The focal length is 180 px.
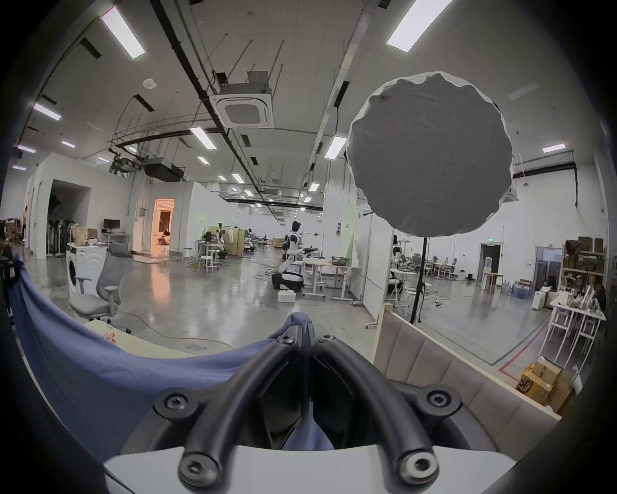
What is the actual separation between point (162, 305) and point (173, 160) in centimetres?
606.1

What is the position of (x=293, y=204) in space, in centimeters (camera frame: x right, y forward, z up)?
(-63.2, 719.2, 171.3)

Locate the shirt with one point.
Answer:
(83,364)

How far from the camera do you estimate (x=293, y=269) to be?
4562 mm

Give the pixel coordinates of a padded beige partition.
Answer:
[451, 370]

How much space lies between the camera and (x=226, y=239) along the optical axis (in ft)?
22.35

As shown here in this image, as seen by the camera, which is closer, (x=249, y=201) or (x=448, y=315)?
(x=448, y=315)

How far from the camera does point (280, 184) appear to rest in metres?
7.62

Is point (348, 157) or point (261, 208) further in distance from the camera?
point (261, 208)

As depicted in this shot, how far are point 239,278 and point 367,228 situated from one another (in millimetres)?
3432

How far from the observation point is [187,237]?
5.70 metres

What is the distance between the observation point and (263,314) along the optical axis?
264.9 cm

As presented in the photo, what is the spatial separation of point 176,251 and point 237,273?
2939 mm

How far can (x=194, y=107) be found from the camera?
3800 millimetres

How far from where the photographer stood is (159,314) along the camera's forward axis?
1.91 m

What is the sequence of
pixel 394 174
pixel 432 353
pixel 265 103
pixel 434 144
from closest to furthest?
pixel 432 353
pixel 434 144
pixel 394 174
pixel 265 103

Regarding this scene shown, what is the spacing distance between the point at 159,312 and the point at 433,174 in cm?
328.4

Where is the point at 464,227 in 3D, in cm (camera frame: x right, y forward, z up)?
(80.1, 71.3, 10.0)

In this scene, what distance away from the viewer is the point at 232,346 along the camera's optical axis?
1.67 m
